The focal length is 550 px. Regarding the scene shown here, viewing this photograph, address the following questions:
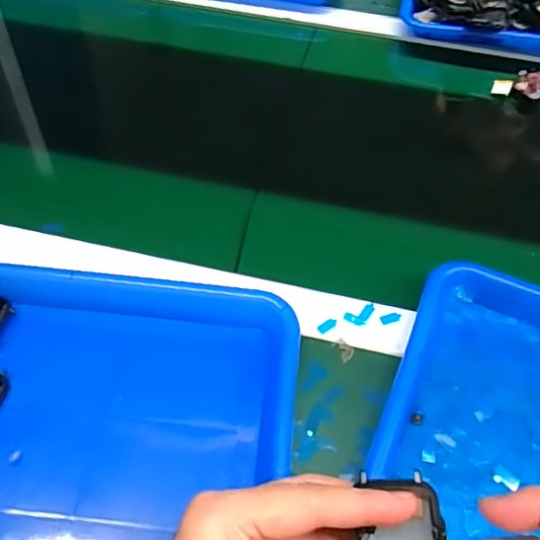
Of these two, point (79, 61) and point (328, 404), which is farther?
point (79, 61)

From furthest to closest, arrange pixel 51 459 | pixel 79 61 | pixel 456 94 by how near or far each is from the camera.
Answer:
pixel 79 61
pixel 456 94
pixel 51 459

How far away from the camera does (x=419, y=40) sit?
65.0cm

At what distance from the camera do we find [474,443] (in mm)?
363

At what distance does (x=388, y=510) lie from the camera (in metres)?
0.228

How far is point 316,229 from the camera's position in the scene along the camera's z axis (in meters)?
1.113

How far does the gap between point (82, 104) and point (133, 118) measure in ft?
0.328

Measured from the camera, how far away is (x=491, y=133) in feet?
3.363

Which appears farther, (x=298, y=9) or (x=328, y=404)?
(x=298, y=9)

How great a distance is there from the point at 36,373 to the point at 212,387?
0.120 meters

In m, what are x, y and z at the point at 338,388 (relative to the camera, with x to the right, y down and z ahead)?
(0.047, 0.082, 0.390)

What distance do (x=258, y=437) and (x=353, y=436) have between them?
0.065 m

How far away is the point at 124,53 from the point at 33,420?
30.82 inches

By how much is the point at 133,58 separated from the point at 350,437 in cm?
83.4

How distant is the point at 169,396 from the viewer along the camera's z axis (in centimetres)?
38.4

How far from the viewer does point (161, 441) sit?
366mm

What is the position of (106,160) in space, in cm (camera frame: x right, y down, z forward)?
(-32.0, -21.5, 106.2)

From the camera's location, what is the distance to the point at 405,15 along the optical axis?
63.5cm

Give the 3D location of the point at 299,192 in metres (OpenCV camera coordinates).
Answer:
(0.063, -0.167, 1.159)

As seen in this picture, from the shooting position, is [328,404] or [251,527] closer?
[251,527]

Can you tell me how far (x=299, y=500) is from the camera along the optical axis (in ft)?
0.750

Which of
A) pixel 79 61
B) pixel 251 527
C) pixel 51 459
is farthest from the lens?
pixel 79 61

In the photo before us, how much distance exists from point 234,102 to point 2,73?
16.46 inches
